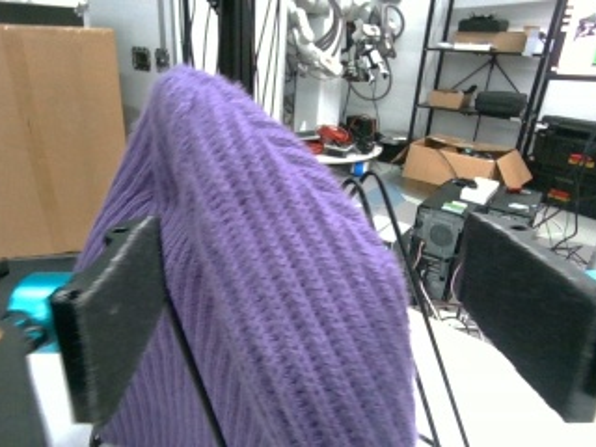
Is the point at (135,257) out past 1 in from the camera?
yep
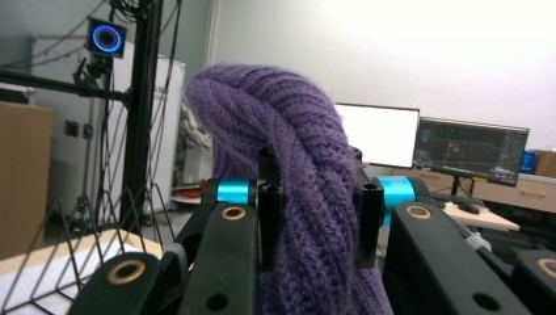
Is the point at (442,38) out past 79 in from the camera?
yep
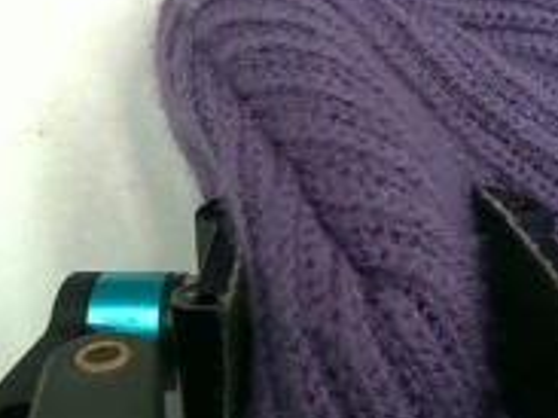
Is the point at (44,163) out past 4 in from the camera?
yep
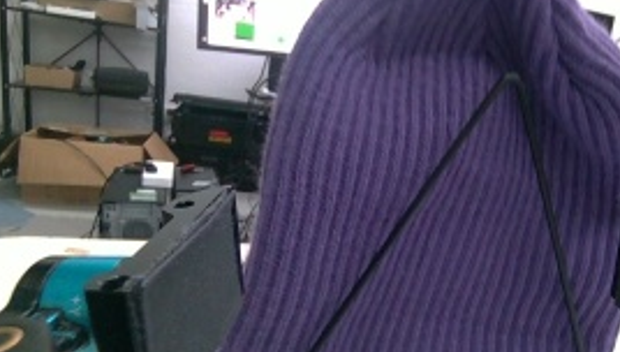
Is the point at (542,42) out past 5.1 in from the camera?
yep
